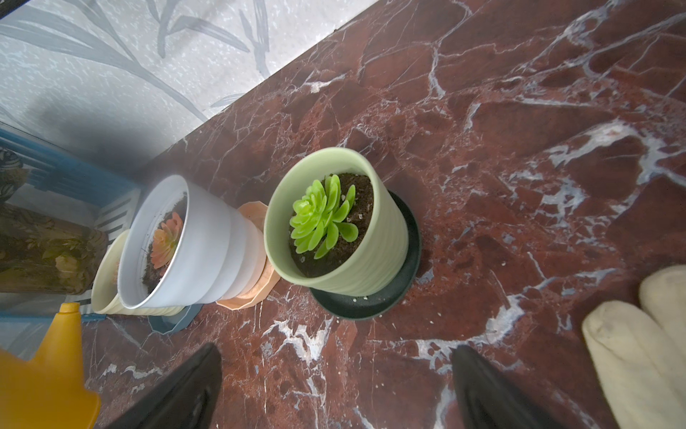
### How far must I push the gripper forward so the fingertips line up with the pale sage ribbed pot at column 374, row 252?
Around 7.4 cm

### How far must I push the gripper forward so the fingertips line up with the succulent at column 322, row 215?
Around 10.5 cm

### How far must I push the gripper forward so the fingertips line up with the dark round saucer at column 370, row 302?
Around 11.0 cm

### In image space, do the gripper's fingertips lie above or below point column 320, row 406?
Above

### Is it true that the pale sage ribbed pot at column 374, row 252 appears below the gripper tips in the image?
No

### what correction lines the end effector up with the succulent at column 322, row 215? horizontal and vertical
Left: 1.1 cm, then up: 0.4 cm

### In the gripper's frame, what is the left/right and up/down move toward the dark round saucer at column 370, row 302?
Right: 3.3 cm, then down: 8.6 cm

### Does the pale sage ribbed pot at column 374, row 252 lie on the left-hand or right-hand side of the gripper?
Right

